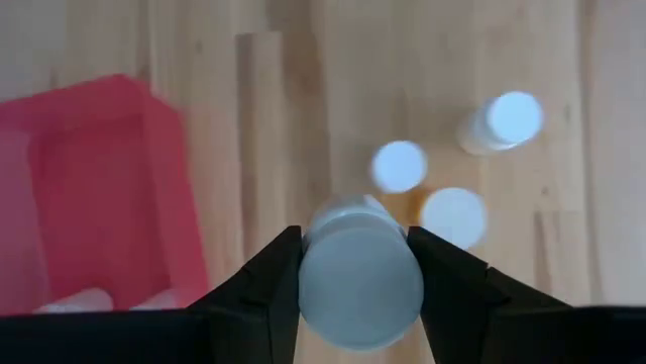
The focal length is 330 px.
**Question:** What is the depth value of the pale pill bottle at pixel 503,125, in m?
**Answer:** The depth is 0.223 m.

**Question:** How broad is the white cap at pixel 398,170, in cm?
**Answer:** It measures about 3.8 cm.

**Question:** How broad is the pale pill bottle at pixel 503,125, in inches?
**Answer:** Roughly 1.4 in.

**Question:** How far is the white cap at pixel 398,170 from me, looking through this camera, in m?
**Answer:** Estimated at 0.230 m.

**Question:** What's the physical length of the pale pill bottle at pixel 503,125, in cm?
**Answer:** It measures roughly 6.9 cm.

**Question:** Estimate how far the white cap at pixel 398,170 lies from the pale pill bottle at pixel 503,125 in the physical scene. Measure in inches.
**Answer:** My estimate is 3.0 in.

